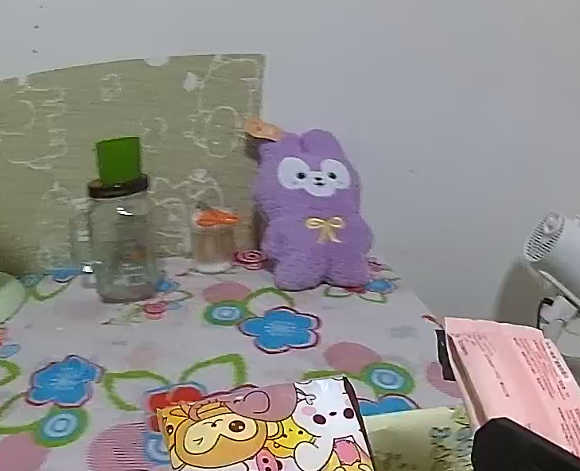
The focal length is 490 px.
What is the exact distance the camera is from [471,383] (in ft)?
0.40

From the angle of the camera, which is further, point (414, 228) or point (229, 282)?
point (414, 228)

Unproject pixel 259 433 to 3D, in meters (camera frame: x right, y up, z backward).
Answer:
(-0.007, -0.045, -0.105)

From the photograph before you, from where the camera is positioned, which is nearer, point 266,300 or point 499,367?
point 499,367

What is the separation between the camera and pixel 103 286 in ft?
1.77

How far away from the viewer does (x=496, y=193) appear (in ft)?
2.55

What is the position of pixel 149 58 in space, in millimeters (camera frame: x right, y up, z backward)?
(-179, 244, -604)

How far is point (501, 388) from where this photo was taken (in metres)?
0.12

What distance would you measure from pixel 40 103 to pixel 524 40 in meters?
0.72

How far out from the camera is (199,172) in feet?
2.19

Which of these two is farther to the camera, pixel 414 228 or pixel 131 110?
pixel 414 228

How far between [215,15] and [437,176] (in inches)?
15.92

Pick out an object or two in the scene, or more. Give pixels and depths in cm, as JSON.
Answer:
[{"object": "pink pack", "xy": [523, 387], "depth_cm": 12.1}, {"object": "floral cloth", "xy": [61, 395], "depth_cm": 37.8}, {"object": "purple plush rabbit", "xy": [316, 212], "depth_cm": 58.6}, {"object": "small jar", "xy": [214, 239], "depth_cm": 61.2}]

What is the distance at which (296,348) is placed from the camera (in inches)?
17.98

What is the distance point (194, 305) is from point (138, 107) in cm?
28.5

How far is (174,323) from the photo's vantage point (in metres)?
0.50

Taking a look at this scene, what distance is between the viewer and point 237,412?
0.11 meters

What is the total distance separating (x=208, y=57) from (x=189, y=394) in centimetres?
44.3
